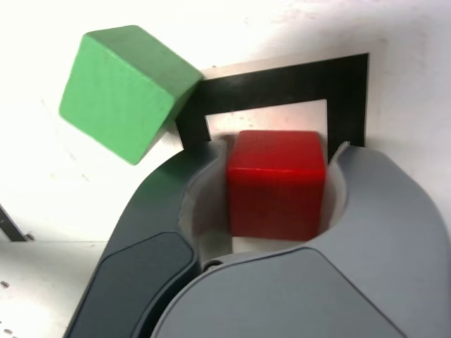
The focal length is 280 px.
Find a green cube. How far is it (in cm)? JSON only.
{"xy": [129, 84], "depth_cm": 10.4}
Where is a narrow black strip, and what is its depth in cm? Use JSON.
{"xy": [335, 80], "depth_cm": 12.7}
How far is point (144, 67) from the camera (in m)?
0.105
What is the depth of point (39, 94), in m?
0.160
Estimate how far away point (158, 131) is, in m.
0.114
